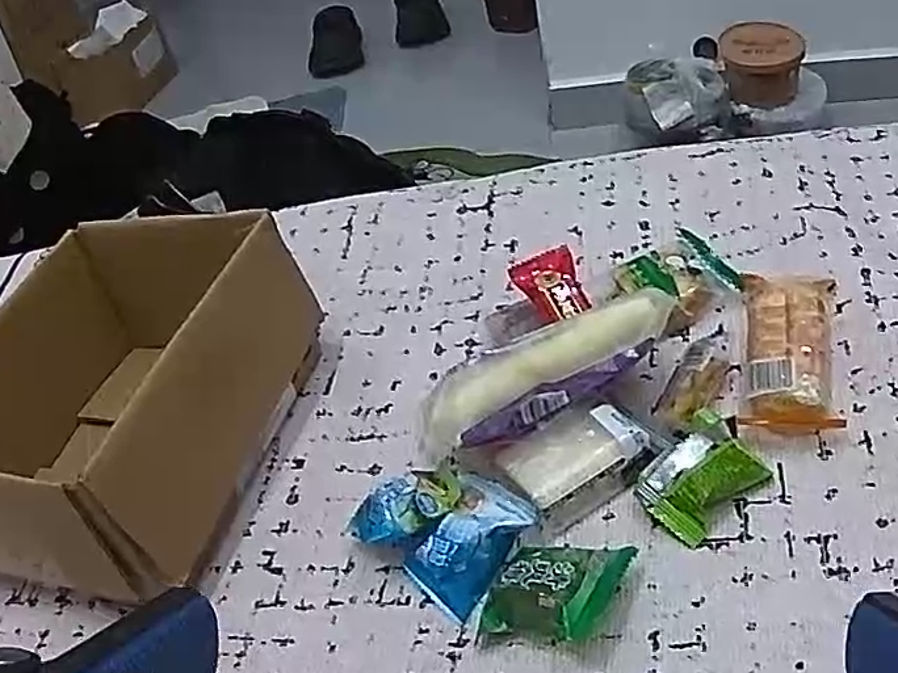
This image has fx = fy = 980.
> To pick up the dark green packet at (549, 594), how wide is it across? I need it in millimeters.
51
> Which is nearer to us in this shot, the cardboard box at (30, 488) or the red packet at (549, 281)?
cardboard box
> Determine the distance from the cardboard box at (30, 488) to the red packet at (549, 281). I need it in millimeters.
274
